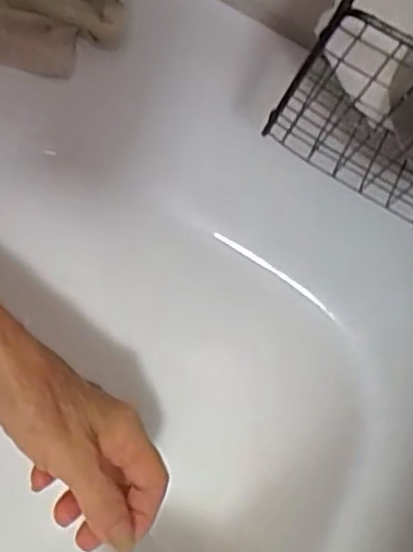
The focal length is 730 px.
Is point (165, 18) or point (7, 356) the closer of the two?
point (7, 356)

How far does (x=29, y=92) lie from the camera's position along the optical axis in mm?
428

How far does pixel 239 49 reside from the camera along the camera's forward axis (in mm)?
447

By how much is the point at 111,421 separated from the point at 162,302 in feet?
0.369

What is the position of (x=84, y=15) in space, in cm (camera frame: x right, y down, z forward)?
(-7.3, -15.6, 43.1)

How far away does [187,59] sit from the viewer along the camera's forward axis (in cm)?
44.2

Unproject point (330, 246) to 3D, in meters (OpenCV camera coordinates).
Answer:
(0.069, -0.017, 0.429)

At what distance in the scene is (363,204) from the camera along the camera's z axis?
16.55 inches

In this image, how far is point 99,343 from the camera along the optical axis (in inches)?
18.42

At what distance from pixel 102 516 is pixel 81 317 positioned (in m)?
0.146

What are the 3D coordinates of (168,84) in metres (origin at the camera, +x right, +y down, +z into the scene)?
(-0.023, -0.114, 0.438)

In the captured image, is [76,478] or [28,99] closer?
[76,478]

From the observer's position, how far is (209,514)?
47.3cm

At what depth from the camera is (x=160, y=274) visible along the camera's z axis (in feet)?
1.461

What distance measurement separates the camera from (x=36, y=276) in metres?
0.448

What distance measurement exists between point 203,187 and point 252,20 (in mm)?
118

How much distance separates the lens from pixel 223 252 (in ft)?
1.443

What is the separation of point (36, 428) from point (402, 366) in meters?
0.212

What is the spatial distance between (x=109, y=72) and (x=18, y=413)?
0.708 ft

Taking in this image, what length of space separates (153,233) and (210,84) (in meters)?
0.095

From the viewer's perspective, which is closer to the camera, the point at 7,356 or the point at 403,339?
the point at 7,356
